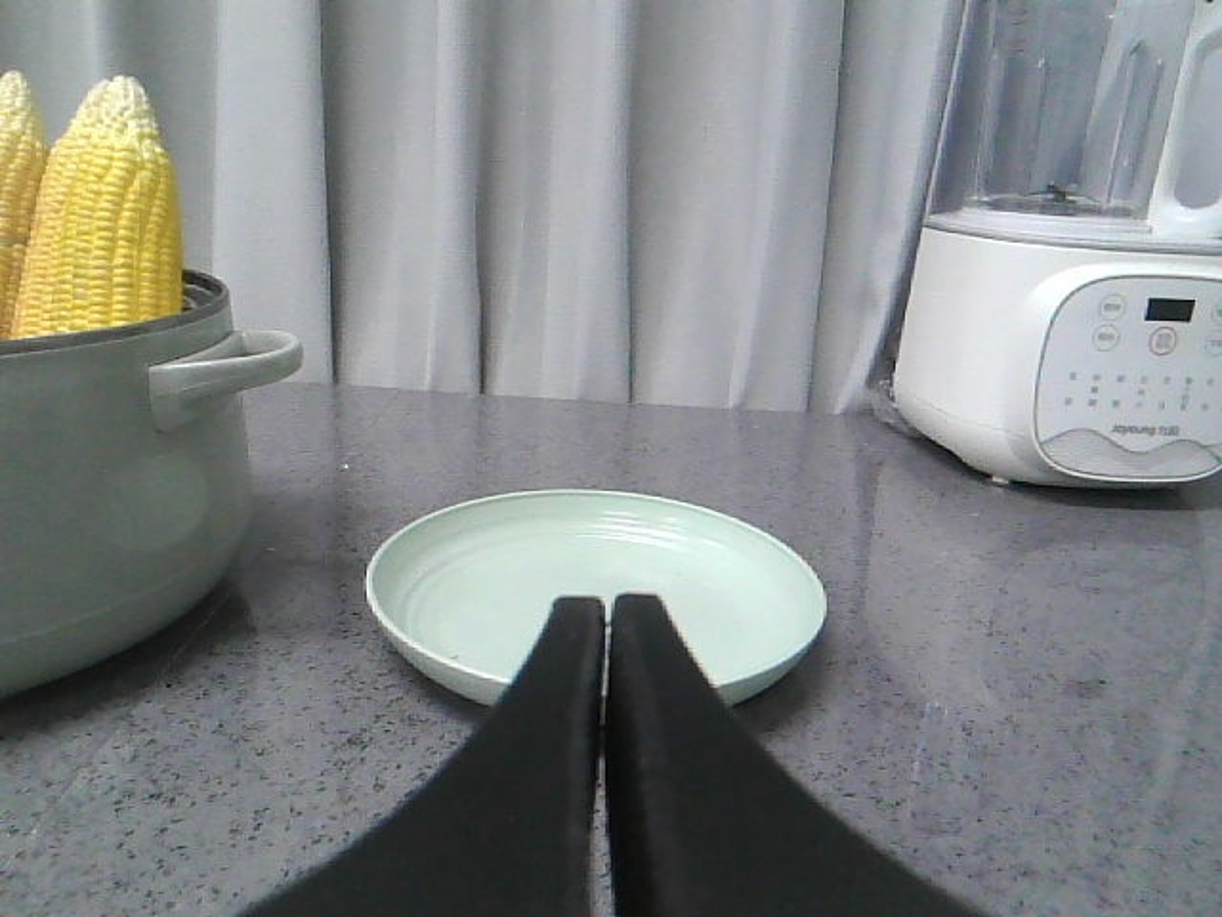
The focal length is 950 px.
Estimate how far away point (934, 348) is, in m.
0.683
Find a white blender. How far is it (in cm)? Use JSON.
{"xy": [1058, 362], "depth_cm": 59.2}
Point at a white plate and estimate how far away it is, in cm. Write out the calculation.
Pixel: (464, 587)
Opposite edges: (369, 597), (823, 597)
Apparent size = 823 - 369 = 454 px
Physical size: about 19.1 cm
Distance = focal length * physical size / apparent size = 950 * 19.1 / 454 = 40.0 cm
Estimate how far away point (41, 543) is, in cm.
31.6
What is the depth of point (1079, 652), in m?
0.435
